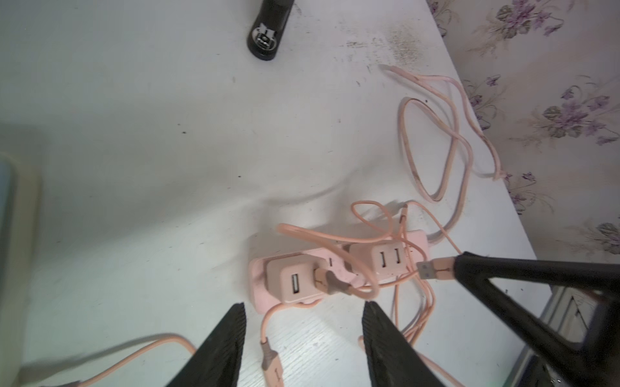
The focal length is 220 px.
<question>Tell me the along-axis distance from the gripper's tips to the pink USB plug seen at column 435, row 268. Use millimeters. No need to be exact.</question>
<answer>58 mm</answer>
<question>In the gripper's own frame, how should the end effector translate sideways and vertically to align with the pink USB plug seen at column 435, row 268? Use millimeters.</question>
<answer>96 mm to the right, 34 mm down</answer>
